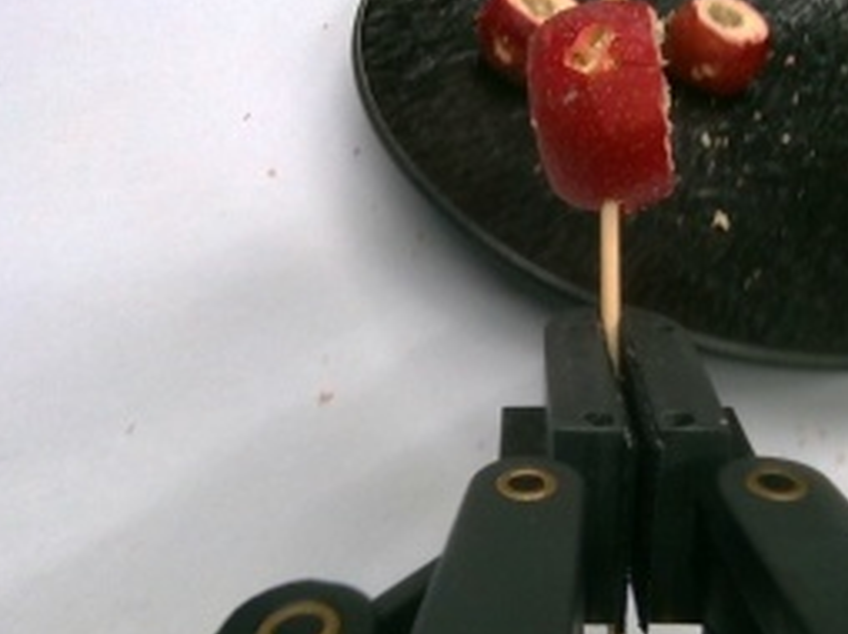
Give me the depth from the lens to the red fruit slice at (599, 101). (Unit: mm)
83 millimeters
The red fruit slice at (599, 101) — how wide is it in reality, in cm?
1.7 centimeters
